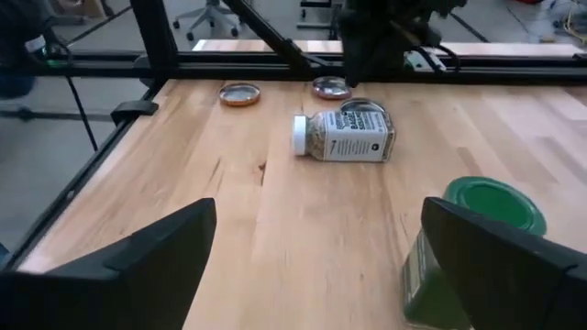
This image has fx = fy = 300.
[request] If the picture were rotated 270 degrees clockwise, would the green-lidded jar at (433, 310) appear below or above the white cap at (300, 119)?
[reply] above
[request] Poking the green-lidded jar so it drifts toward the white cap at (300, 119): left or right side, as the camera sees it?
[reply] right
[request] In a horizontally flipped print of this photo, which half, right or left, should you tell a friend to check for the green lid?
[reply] left
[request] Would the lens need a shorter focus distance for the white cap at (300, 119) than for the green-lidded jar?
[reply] no
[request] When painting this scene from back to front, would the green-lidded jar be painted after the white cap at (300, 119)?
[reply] yes
